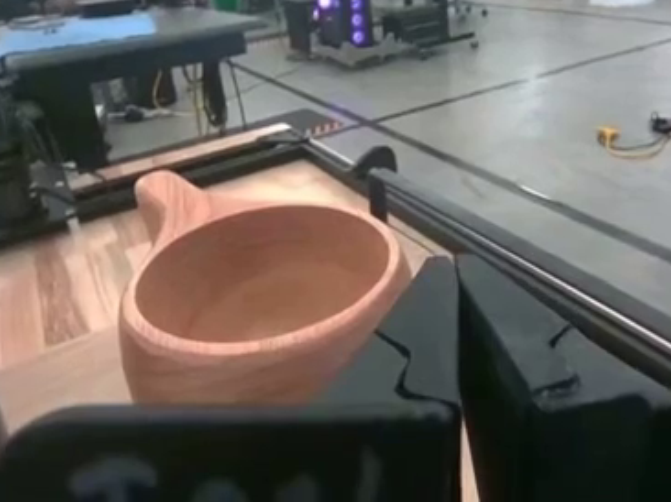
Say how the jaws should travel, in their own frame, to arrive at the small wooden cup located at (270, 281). Move 2.2 inches to the left, 2.4 inches down and 3.9 inches forward.
